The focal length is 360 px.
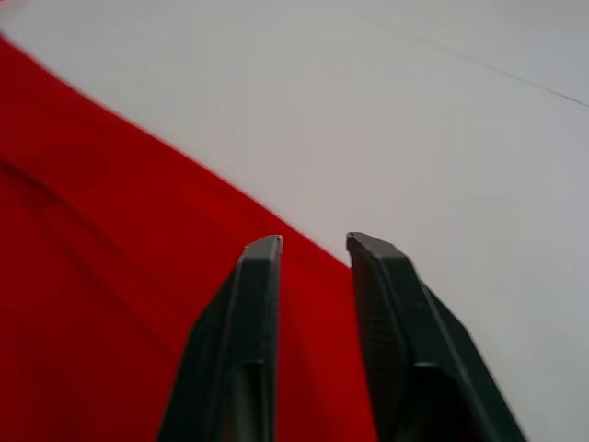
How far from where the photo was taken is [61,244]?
0.170 metres

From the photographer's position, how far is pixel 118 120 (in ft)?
0.763

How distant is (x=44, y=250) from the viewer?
16.9 cm

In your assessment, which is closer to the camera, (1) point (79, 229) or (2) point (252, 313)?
(2) point (252, 313)

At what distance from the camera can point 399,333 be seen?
61mm

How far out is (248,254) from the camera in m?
0.077

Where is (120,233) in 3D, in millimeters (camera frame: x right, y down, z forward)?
(-84, 8, 173)

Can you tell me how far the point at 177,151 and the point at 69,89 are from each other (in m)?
0.113

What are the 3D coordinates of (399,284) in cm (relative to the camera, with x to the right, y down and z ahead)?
(2.0, 1.2, 6.7)

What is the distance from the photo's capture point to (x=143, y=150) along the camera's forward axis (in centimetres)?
21.3

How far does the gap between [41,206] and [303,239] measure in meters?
0.136

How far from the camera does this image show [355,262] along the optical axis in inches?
3.53

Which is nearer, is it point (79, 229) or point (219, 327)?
point (219, 327)

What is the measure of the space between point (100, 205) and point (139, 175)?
2.7 centimetres

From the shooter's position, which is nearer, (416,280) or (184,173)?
(416,280)

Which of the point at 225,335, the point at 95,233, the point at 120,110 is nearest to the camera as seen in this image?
the point at 225,335

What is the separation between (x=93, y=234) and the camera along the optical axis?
6.82 inches

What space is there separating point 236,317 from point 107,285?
0.116 metres

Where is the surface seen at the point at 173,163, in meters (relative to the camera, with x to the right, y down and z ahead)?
(-0.069, -0.031, 0.207)

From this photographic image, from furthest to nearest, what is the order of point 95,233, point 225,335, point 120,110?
point 120,110, point 95,233, point 225,335

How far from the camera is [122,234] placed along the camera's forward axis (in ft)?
0.567

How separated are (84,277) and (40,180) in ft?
0.242
